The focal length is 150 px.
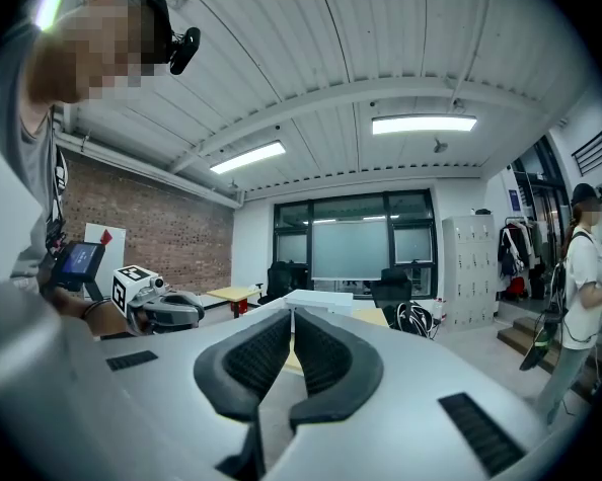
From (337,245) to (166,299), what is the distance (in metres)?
3.273

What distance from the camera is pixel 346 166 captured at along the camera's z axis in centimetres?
264.1

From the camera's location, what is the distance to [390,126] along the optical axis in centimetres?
118.3

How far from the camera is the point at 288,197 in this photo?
3.515m

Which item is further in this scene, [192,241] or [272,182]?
[272,182]

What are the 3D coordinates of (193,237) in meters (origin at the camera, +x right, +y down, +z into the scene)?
(-2.270, -0.047, 2.813)

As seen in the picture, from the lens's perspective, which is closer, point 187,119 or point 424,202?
point 187,119

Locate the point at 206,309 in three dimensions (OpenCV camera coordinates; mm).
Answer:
(-2104, 1570, 2946)

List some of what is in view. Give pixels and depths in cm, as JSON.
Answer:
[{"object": "microwave", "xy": [320, 301], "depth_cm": 93.0}]

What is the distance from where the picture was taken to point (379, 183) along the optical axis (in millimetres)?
2721

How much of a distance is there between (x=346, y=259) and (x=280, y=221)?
1.879 m

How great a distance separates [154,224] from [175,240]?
521 millimetres

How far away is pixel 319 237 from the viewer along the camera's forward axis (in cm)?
346.8

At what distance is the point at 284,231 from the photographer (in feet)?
12.253

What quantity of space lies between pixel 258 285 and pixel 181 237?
182.7 cm

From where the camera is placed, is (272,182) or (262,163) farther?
(272,182)

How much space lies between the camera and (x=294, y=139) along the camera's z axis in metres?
1.935

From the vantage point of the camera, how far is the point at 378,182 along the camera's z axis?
2.720 m
